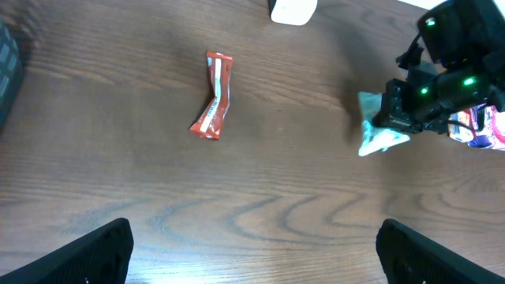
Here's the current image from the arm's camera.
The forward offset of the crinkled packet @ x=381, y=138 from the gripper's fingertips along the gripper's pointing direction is 33 cm.
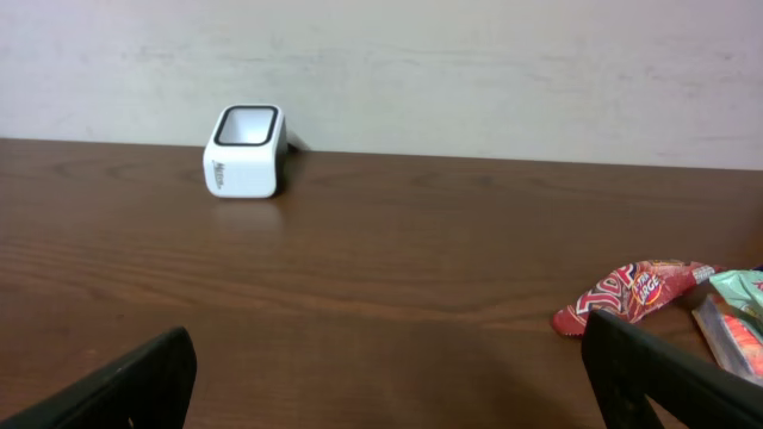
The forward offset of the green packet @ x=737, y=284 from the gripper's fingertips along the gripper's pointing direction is 16 cm.
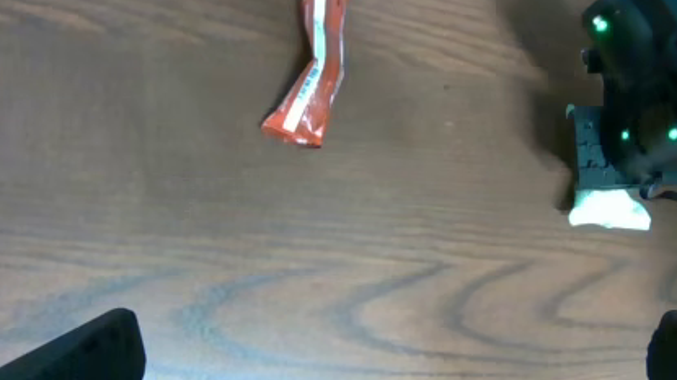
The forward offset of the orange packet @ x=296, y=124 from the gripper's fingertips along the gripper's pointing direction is 33 cm.
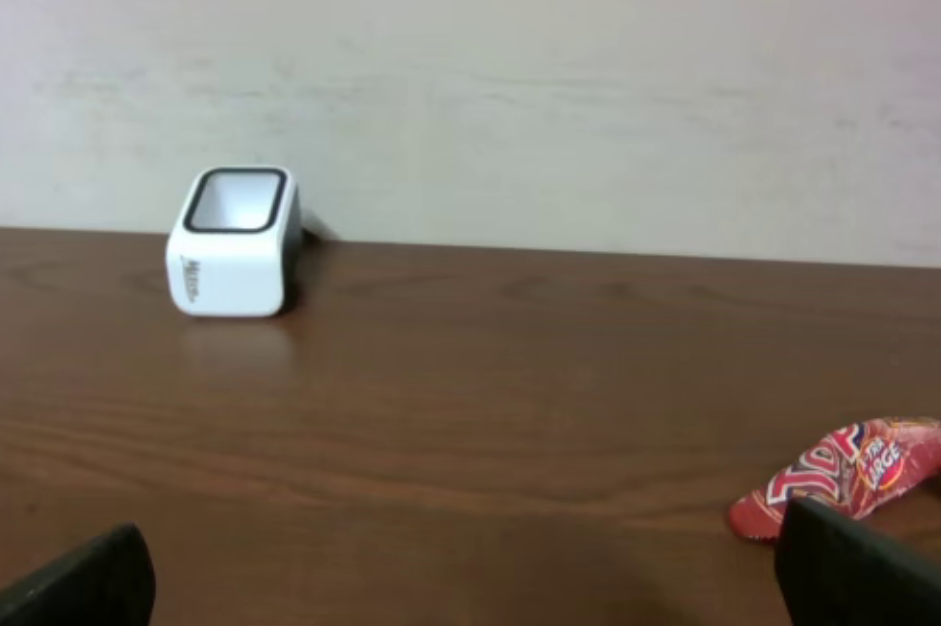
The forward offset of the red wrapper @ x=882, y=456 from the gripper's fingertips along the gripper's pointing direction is 20 cm.
